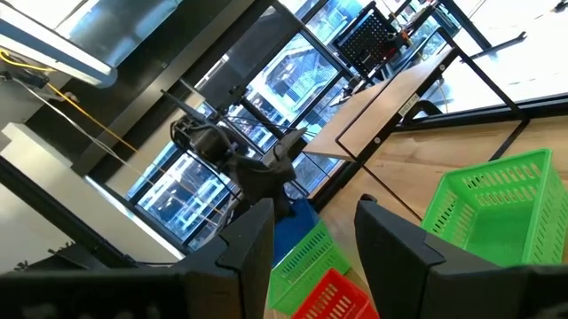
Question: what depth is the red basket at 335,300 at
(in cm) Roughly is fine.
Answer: 39 cm

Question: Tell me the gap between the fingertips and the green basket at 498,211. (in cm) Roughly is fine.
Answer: 31 cm

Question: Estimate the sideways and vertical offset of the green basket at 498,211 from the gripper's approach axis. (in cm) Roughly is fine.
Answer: right 22 cm / down 11 cm

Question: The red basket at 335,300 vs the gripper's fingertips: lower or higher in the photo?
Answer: lower

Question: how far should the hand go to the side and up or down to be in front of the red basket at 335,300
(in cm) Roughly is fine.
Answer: right 5 cm / down 26 cm

